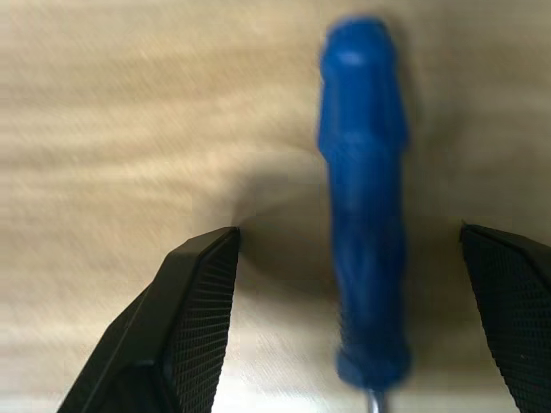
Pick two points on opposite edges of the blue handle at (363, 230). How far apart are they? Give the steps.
Physical span ≈ 8.6 cm
Edges: (361, 18), (365, 388)
Apparent span = sqrt((365 - 361)^2 + (388 - 18)^2) = 370 px
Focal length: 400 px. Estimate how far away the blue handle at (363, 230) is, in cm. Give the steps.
Distance = focal length * physical span / apparent span = 400 * 8.6 / 370 = 9.3 cm
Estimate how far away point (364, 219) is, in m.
0.089
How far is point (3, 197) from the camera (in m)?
0.110
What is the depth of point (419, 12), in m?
0.105
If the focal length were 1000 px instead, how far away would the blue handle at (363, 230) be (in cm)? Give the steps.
Distance = focal length * physical span / apparent span = 1000 * 8.6 / 370 = 23.2 cm
